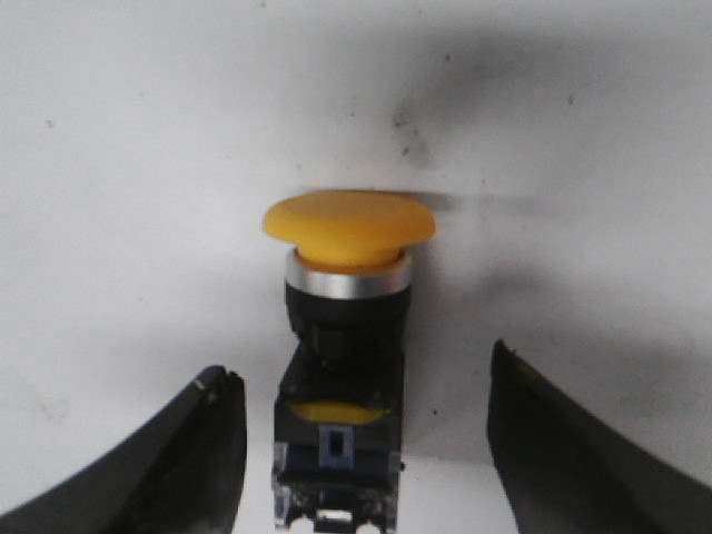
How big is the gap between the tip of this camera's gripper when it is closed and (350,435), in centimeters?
0.9

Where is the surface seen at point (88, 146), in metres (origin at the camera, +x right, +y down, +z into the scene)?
(-0.069, -0.028, 0.144)

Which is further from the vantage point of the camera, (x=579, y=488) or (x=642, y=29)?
(x=642, y=29)

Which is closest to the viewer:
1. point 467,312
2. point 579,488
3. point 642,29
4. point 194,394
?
point 579,488

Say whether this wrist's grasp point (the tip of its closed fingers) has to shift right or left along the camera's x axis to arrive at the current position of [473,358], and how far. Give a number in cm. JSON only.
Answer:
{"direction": "right", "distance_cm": 3.0}

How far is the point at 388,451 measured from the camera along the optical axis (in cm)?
12.3

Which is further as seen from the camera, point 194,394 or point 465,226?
point 465,226

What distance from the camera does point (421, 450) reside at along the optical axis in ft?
0.52

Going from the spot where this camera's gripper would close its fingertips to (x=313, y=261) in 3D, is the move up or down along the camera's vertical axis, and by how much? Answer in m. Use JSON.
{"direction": "up", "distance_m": 0.030}

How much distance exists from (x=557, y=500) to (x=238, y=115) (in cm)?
10.8

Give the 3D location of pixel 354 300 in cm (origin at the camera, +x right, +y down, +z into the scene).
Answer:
(0.0, 1.0, 11.4)

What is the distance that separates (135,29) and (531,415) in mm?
123

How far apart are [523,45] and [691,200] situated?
0.06 metres

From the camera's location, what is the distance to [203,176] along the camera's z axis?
14.3 cm

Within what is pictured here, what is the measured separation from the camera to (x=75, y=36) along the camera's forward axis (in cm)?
13.6

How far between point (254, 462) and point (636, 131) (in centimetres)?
13.7

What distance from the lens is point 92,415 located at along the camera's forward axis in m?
0.17

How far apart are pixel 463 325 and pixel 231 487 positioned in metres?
0.07

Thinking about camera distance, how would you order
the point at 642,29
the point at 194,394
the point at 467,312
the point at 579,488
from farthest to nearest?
the point at 467,312 → the point at 642,29 → the point at 194,394 → the point at 579,488

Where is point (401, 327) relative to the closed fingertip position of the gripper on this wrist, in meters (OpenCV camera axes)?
(0.008, -0.015, 0.009)

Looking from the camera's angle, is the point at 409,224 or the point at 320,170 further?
the point at 320,170

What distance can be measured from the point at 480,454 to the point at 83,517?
0.387ft

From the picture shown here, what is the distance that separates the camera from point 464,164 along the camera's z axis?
13.6 centimetres

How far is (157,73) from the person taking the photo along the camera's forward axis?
13.7cm

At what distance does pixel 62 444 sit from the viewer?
170mm

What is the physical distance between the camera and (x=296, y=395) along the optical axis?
0.12m

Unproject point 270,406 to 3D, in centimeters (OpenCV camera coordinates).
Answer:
(-2.4, 4.4, 16.0)
